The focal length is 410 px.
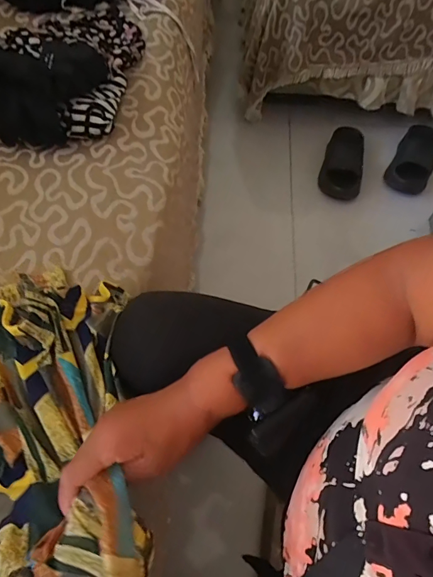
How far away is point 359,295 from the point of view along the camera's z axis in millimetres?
343

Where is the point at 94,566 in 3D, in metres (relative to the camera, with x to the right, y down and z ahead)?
(-0.087, 0.198, 0.271)

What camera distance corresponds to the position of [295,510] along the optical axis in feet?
1.169

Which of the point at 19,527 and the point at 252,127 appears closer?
the point at 19,527

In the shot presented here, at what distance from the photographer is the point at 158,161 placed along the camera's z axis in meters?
0.633

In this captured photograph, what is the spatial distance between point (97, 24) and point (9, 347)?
23.26 inches

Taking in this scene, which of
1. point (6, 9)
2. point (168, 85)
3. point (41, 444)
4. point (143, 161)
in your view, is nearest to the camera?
point (41, 444)

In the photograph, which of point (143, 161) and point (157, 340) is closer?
point (157, 340)

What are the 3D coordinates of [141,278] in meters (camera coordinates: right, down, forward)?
(-0.100, -0.012, 0.544)

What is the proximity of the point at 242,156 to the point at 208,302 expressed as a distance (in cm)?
96.1

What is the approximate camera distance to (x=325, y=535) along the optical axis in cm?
31.0

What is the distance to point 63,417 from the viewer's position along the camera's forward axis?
40.1 centimetres

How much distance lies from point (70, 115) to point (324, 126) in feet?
2.599

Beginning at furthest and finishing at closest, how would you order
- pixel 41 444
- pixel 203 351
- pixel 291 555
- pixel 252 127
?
pixel 252 127
pixel 203 351
pixel 41 444
pixel 291 555

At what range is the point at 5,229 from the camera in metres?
0.541

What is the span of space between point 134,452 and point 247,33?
1112 mm

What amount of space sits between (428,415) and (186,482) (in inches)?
42.33

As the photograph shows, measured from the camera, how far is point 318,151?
4.003ft

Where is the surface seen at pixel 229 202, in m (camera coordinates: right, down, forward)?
(0.041, -0.283, 1.409)

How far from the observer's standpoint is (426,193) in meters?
1.207

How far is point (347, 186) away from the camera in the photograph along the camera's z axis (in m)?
1.043

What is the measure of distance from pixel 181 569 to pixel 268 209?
1.133 m
